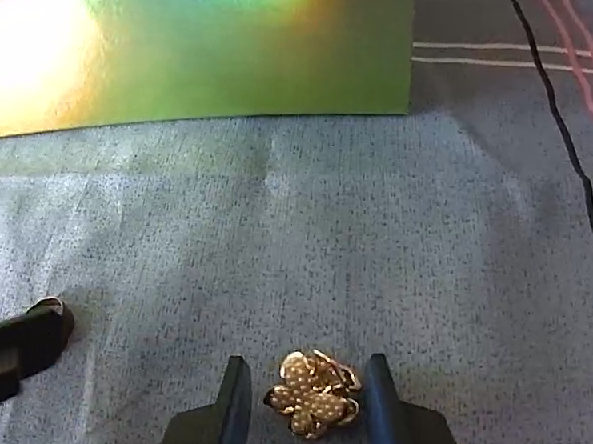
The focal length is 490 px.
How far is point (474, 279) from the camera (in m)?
0.143
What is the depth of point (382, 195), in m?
0.165
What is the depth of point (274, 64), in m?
0.171
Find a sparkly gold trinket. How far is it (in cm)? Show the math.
Location: (315, 394)
Opposite edges: (296, 435), (334, 359)
Span in the image = √((334 - 296)² + (435 - 359)²) = 85 px
Physical span ≈ 2.2 cm
Depth = focal length · physical span / span in the image = 490 · 2.2 / 85 = 12.7 cm
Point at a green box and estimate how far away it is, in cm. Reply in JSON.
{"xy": [204, 15], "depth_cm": 15.4}
